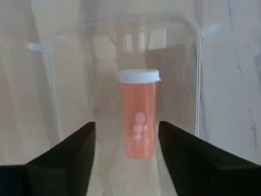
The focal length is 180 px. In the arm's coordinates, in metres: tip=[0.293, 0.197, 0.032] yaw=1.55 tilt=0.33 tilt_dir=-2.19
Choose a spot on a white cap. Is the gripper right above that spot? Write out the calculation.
White cap: at (140, 76)
Where the gripper would land: (135, 117)
Offset right in the picture ~ 0.003 m
Offset up in the picture ~ 0.031 m
Picture right, in the arm's axes = (cos(yaw), sin(yaw)) = (cos(1.55), sin(1.55)) = (0.021, 1.000)
Picture up, in the arm's axes = (-sin(yaw), cos(yaw)) = (-1.000, 0.021)
Move = offset right * picture right + offset up * picture up = 0.003 * (0.021, 1.000) + 0.031 * (-1.000, 0.021) = (-0.031, 0.004) m
New position = tip + move = (0.293, 0.197) + (-0.031, 0.004) = (0.262, 0.201) m
Length of the move = sqrt((-0.031)**2 + 0.004**2) = 0.031 m
Lined up (within 0.02 m)? 0.031 >= 0.02, so no
